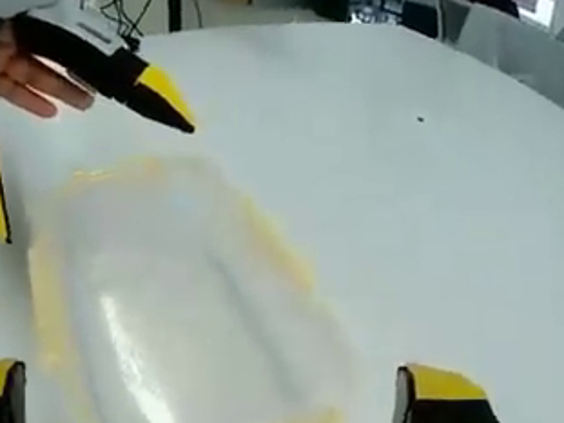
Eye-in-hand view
[request] Let me check the distance from the surface at (495, 382) to the surface at (515, 331).
[reply] 54 mm
[request] What's the camera depth reading for the surface at (126, 280)?
[reply] 237 mm
[request] What's the z-distance of the surface at (294, 108) from the camera?
[reply] 476 mm
[request] please estimate depth for the surface at (515, 331)
[reply] 249 mm
[request] quick q: the surface at (495, 382) under 500 mm from the cam? (yes/no)
[reply] yes
